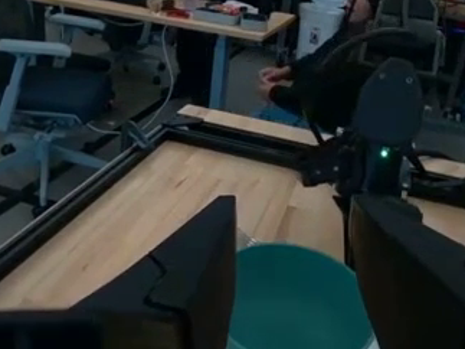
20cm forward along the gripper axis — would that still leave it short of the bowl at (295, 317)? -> Yep.
